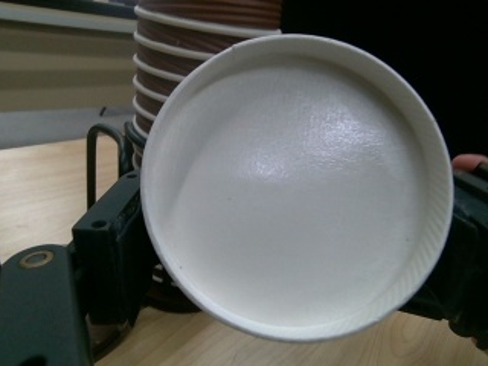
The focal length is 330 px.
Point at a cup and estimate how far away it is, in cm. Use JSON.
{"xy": [295, 183], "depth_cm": 7.7}
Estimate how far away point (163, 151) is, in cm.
7.4
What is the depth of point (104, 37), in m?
1.48
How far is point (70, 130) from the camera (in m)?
2.08
